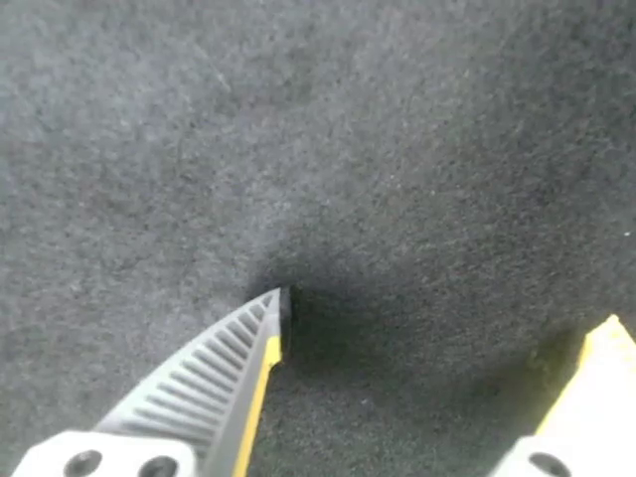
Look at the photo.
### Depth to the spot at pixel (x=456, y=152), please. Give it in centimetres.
10.4

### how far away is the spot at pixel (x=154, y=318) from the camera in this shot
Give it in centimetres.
12.4

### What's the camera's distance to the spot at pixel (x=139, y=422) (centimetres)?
8.3

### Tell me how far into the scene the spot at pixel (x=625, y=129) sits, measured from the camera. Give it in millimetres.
100

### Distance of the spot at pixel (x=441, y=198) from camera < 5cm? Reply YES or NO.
NO

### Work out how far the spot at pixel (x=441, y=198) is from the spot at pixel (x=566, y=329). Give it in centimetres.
4.6

